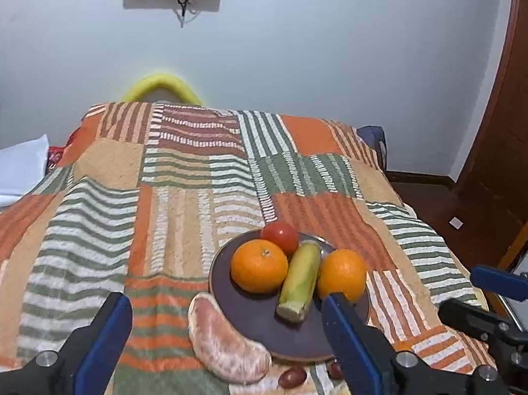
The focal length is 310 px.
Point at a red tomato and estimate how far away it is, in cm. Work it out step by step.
Position in the image: (281, 233)
Opposite edges: (265, 224), (298, 246)
Apparent size = √((298 − 265)² + (246 − 224)²) = 40 px
Actual size ≈ 4.9 cm
Distance from the camera = focal length × actual size / apparent size = 310 × 4.9 / 40 = 38.0 cm
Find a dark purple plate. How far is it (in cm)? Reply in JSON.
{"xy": [303, 344], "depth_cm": 29.5}
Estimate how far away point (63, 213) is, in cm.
36.7
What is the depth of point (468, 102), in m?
1.542
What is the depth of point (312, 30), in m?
1.215
